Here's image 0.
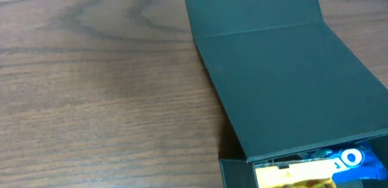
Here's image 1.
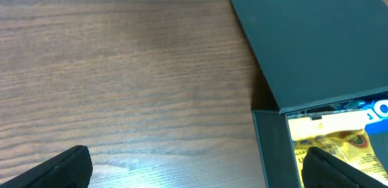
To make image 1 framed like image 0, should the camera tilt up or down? up
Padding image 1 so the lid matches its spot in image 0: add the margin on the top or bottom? top
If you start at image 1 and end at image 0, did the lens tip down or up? up
